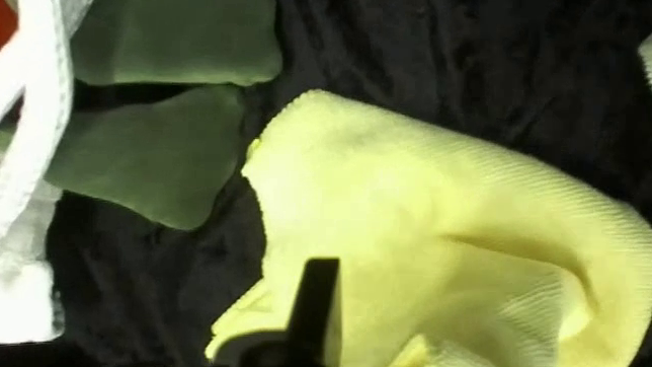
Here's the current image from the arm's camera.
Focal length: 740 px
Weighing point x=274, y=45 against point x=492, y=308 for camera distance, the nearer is point x=492, y=308.
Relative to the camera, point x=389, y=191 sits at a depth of 272 millimeters.
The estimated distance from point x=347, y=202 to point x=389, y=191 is 16 millimeters.
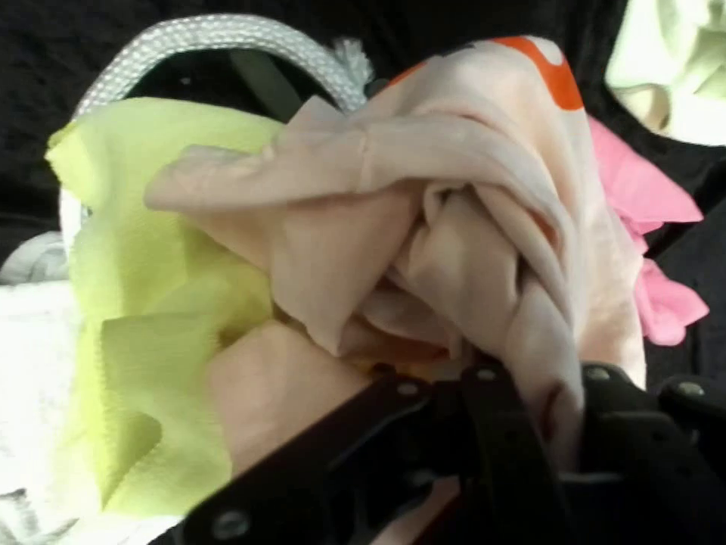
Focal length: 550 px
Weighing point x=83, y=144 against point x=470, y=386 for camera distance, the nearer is point x=470, y=386.
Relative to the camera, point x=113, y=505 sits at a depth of 216 millimeters.
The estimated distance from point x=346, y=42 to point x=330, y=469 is 276 millimeters.
